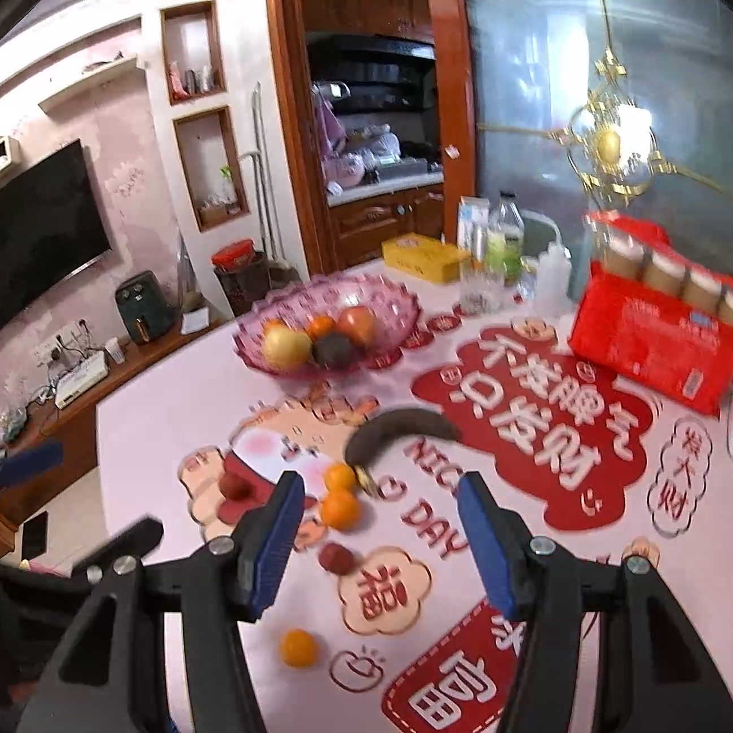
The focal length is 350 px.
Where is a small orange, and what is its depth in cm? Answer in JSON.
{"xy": [340, 507], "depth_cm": 30.5}
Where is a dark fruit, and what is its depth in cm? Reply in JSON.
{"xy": [334, 352], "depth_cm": 44.6}
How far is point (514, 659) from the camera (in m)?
0.21
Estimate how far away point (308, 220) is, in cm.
128.1
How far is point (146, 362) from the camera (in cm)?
126.2
